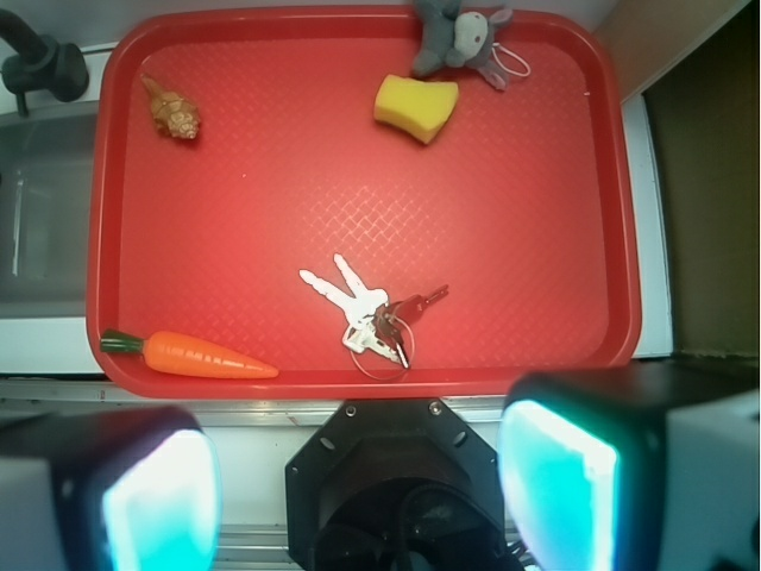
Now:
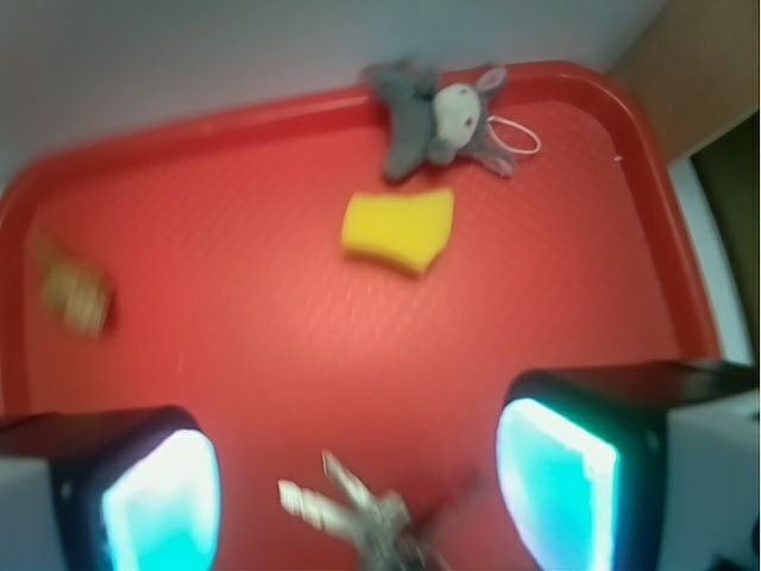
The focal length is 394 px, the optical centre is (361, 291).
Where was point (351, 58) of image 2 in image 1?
out of view
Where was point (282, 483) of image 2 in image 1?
[302, 271]
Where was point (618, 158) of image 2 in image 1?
[587, 94]
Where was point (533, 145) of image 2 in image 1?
[524, 71]
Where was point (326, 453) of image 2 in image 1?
[337, 257]
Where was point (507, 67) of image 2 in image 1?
[514, 10]
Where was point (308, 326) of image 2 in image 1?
[339, 167]
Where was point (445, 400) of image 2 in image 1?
[427, 234]
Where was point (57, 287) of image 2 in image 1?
[163, 106]
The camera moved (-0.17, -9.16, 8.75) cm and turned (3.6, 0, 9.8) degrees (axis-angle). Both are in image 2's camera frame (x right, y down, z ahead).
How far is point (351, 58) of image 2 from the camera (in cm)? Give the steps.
In image 1: out of view, so can't triangulate
Estimated depth ~ 21.5 cm
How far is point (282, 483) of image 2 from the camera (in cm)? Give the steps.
In image 1: (302, 271)
Lens distortion: small
Without the rotation = (302, 271) rotated by (-3.6, 0, -9.8) degrees = (302, 306)
Parallax in y = 306 - 483 = -177 px
Pixels from centre = 306 - 291 = 15 px
Depth = (focal length * move down - pixels from centre * move ahead) / parallax = (394 * (-9.16) - 15 * 8.75) / (-177) = (-3609.04 - 131.25) / (-177) = -3740.29 / (-177) = 21.1 cm
